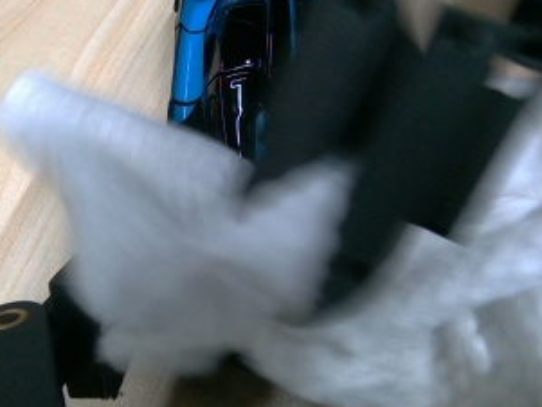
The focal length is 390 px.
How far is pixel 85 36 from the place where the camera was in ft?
0.459

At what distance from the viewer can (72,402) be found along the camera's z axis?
84 mm

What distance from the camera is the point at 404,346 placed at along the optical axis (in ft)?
0.208

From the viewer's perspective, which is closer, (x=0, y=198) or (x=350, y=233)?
(x=350, y=233)

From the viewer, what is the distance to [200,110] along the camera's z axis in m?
0.091

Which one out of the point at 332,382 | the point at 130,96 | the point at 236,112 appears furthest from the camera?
the point at 130,96

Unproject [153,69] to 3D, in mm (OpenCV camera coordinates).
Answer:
(-41, -47, 135)

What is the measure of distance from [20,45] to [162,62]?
0.174 ft

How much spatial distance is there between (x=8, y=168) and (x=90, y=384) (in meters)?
0.082

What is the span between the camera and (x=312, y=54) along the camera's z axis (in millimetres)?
40

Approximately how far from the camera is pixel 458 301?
0.064 meters

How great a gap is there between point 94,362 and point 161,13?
0.423 ft

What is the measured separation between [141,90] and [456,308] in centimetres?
11.4

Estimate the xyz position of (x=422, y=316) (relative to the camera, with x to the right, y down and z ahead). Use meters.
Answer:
(0.024, 0.018, 0.064)

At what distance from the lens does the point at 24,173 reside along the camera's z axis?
4.52 inches

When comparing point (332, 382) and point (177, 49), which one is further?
point (177, 49)

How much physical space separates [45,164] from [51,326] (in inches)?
2.55

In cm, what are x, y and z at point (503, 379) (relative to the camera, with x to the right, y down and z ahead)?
(3.5, 2.7, 6.1)

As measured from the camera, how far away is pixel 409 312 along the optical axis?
0.064 m

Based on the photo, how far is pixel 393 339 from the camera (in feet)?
0.208

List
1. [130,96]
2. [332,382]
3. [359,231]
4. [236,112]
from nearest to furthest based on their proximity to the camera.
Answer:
[359,231]
[332,382]
[236,112]
[130,96]

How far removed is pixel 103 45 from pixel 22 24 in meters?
0.034

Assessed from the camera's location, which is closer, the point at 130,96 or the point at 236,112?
the point at 236,112
